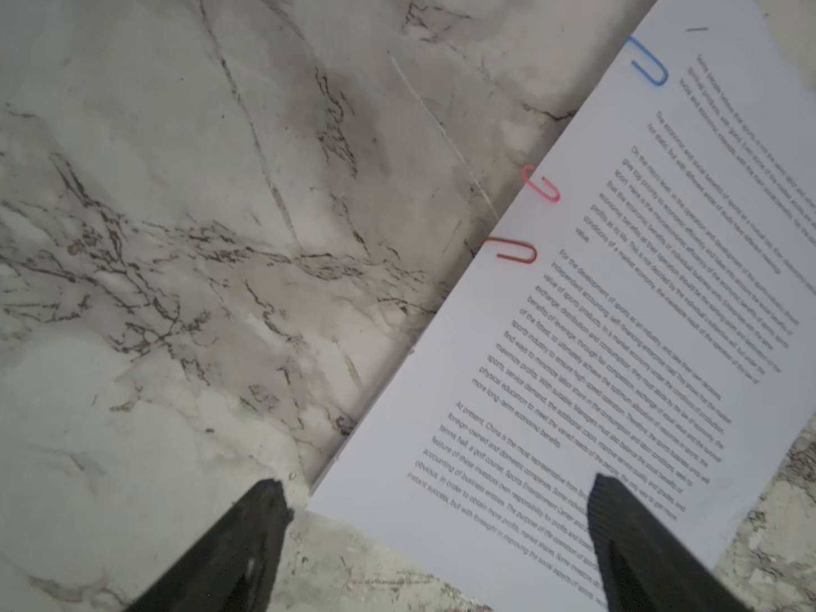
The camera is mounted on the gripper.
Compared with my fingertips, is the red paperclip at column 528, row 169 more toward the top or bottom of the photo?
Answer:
top
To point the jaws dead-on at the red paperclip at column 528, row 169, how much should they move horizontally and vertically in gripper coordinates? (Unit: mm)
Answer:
48 mm right, then 52 mm up
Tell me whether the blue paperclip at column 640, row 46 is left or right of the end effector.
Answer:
right
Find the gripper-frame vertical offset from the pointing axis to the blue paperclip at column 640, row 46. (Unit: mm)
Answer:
101 mm up
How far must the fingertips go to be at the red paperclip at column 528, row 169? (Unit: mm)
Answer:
137 mm
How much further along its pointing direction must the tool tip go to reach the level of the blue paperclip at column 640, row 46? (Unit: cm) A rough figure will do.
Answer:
14 cm
